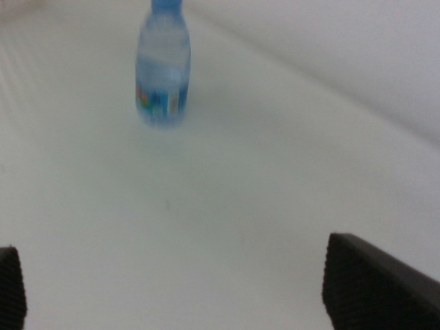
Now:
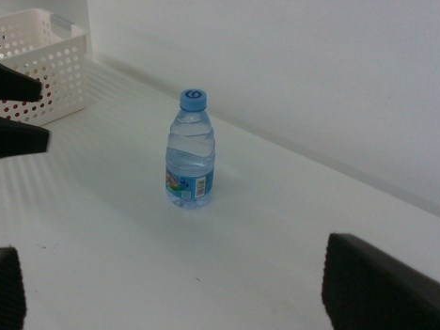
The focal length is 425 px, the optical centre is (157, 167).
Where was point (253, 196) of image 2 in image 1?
[229, 112]
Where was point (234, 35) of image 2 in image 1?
out of view
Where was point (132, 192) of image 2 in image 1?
[99, 107]
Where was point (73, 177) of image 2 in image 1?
[34, 90]
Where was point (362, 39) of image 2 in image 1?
out of view
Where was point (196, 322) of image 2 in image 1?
[166, 245]
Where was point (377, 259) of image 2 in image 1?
on the gripper
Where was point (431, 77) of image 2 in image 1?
out of view
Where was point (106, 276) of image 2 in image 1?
[72, 199]
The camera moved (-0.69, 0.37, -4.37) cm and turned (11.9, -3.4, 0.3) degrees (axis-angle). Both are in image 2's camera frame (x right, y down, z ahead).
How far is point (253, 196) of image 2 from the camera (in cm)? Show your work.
Match in image 1: (229, 112)
Lens distortion: small
With the camera's turn undone = (229, 112) rotated by (-11.9, 3.4, -0.3) degrees = (255, 200)
Disparity in y = 200 - 196 = 4 px, too small to triangulate
Depth ~ 62.4 cm
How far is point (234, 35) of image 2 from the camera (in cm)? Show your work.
Match in image 1: out of view, so can't triangulate
Depth ~ 74.2 cm
